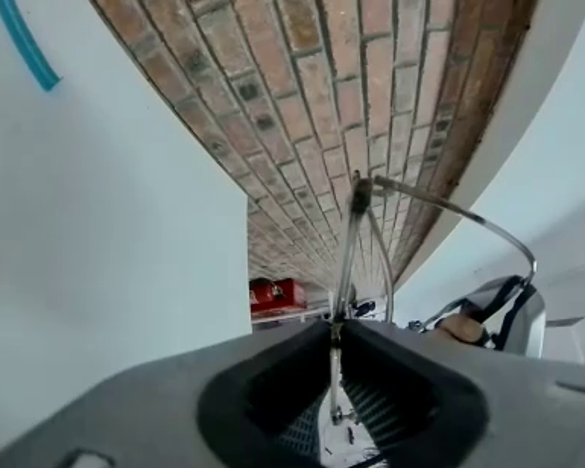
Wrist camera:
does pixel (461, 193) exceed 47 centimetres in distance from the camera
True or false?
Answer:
True.
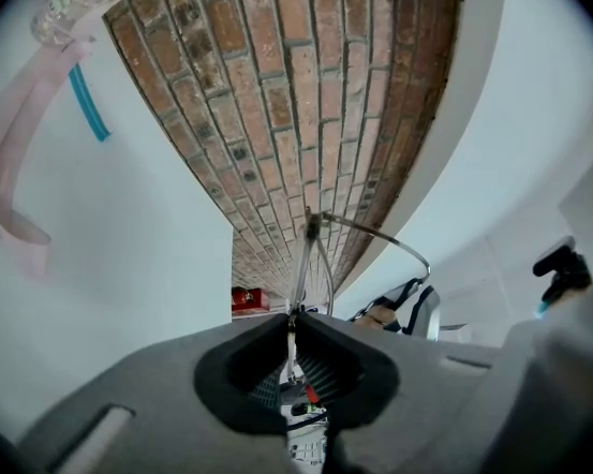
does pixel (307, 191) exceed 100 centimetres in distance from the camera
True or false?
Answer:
False.
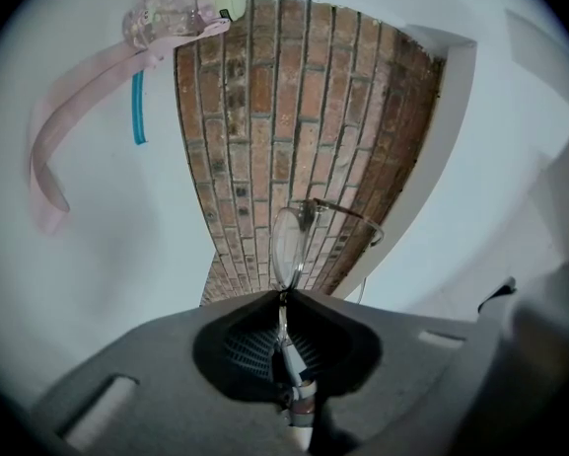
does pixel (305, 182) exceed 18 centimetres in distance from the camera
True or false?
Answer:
True.
